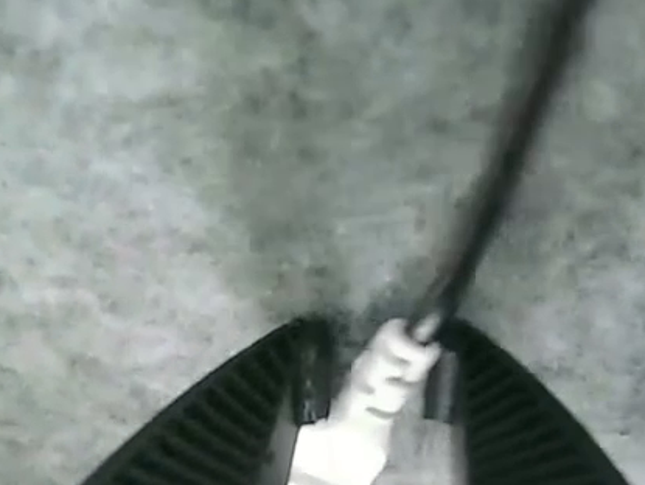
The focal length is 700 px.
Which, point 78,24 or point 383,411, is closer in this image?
point 78,24

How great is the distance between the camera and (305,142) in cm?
11.3

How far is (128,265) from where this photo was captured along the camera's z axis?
0.13 meters

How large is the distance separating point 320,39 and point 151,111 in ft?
0.10

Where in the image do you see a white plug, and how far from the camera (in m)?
(353, 434), 0.139 m

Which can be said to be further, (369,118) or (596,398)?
(596,398)

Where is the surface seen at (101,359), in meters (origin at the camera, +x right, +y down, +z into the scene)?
(-0.043, 0.023, 0.144)

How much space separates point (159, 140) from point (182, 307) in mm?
35

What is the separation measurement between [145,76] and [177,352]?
0.06m

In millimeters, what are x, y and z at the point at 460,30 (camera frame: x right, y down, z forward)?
(20, -31, 100)

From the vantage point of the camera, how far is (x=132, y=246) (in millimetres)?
127

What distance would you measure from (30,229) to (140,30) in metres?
0.04

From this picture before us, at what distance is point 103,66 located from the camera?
4.26 inches

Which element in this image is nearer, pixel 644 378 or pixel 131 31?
pixel 131 31

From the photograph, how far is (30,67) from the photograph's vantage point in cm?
10.9

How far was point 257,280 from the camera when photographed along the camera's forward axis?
0.427ft

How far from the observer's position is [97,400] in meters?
0.15

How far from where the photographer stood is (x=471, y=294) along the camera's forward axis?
128 mm
